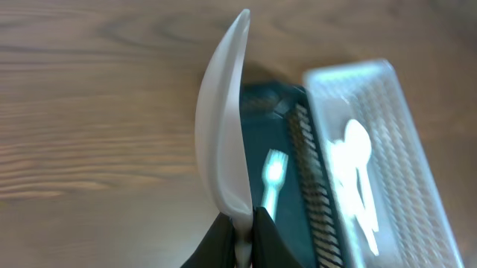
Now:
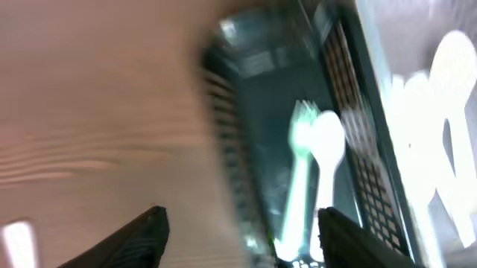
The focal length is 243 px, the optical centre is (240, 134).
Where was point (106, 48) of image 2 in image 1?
[128, 93]
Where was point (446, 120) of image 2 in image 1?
[357, 168]
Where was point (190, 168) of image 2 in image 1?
[184, 193]
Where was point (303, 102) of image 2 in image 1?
[275, 151]
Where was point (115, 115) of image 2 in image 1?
[124, 144]
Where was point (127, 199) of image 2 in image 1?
[120, 218]
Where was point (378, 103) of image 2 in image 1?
[323, 148]
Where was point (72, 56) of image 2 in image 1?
[95, 93]
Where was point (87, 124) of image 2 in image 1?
[95, 149]
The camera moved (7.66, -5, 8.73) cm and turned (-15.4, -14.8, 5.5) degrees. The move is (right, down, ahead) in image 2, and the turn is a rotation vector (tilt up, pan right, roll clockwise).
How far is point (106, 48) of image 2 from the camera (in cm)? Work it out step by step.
Same point in image 1: (128, 93)
Lens distortion: small
Without the rotation = (128, 93) rotated by (15.4, 14.8, -5.5) degrees = (186, 36)
Shift in x = 186 - 106 = 80 px
Pixels from centre = 186 - 240 = -54 px
Depth = (focal length · move right - pixels from centre · move ahead) / shift = (243 · 7.66 - (-54) · 8.73) / 80 = (1861.38 - (-471.42)) / 80 = 2332.8 / 80 = 29.2 cm
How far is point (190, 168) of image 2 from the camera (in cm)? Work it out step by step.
Same point in image 1: (184, 193)
Lens distortion: small
Without the rotation = (184, 193) rotated by (15.4, 14.8, -5.5) degrees = (251, 128)
Shift in x = 251 - 190 = 61 px
Pixels from centre = 251 - 240 = 11 px
Depth = (focal length · move right - pixels from centre · move ahead) / shift = (243 · 7.66 - 11 · 8.73) / 61 = (1861.38 - 96.03) / 61 = 1765.35 / 61 = 28.9 cm
